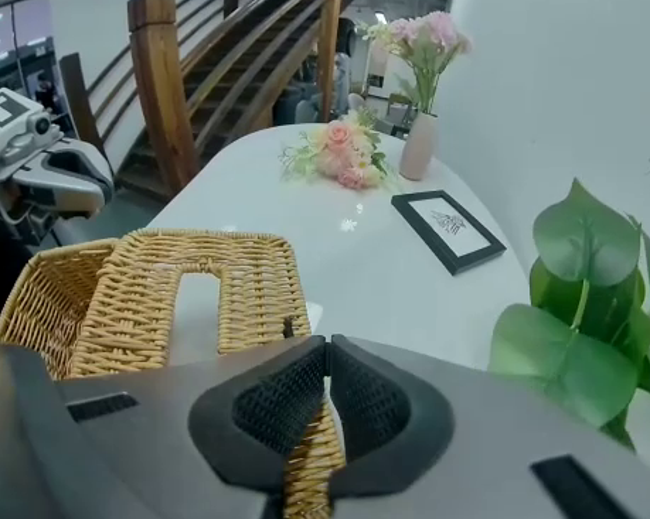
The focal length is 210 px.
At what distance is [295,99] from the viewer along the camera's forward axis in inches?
66.30

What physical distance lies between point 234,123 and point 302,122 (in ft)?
2.705

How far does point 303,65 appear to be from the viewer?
192.2 cm

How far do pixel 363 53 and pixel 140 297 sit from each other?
184.05 inches

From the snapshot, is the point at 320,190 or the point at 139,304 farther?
the point at 320,190

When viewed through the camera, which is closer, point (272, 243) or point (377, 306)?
point (272, 243)

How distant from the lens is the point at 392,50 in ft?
0.789

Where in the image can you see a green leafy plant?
(606,303)

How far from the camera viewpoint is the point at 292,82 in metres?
1.700

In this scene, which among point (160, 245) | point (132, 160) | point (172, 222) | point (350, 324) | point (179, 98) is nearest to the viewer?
point (160, 245)

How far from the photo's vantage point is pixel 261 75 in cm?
140.4

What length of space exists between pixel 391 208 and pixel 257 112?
1682mm

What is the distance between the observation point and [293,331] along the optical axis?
13.3 centimetres

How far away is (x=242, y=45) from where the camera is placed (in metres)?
0.891

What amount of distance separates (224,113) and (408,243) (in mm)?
1386

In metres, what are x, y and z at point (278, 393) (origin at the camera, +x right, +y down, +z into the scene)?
(-0.017, 0.050, 0.074)

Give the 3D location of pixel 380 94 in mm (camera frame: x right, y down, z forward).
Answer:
(1090, -3210, 3392)

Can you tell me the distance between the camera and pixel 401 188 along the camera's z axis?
365 millimetres
